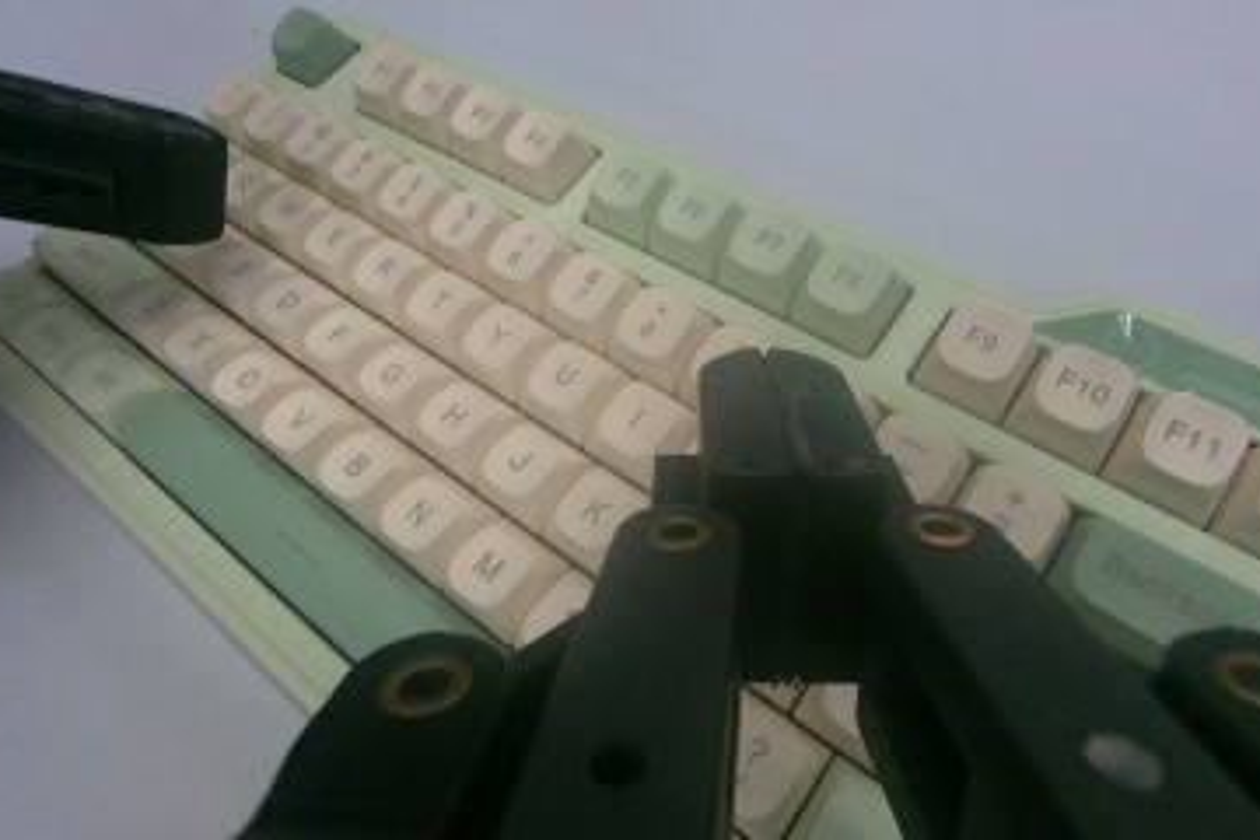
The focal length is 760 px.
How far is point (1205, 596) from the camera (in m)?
0.115
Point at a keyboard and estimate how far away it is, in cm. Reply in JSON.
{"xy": [362, 397], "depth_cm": 15.9}
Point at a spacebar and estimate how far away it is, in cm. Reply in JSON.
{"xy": [330, 568], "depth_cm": 14.0}
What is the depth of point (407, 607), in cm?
13.6
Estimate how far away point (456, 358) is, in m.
0.164
